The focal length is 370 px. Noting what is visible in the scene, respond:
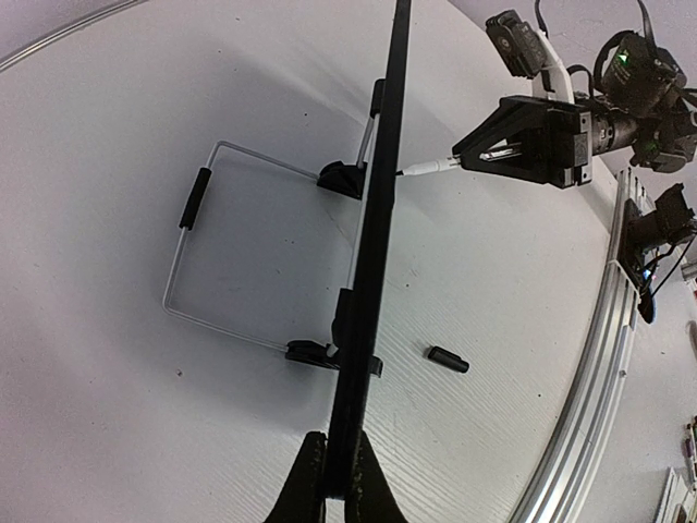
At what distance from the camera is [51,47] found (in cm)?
28.2

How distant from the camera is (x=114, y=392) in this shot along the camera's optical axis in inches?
8.49

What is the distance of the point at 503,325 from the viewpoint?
1.172 ft

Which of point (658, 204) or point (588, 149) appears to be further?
point (658, 204)

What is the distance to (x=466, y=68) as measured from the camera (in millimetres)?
521

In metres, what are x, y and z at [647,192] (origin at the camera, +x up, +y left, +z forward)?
(0.139, -0.685, 0.619)

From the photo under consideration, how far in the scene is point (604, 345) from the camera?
1.320ft

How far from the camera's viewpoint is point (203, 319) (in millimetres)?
258

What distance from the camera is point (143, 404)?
0.220 metres

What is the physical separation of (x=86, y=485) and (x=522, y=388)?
401 millimetres

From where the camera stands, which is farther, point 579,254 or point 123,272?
point 579,254

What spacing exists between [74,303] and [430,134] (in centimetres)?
40.4

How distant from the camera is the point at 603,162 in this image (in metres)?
0.626

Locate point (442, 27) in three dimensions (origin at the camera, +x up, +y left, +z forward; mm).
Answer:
(398, -181, 550)

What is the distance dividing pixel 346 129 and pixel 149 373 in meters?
0.295

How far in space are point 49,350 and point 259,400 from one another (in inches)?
6.42

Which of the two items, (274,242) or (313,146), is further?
(313,146)

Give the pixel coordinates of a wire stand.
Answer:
(195,199)
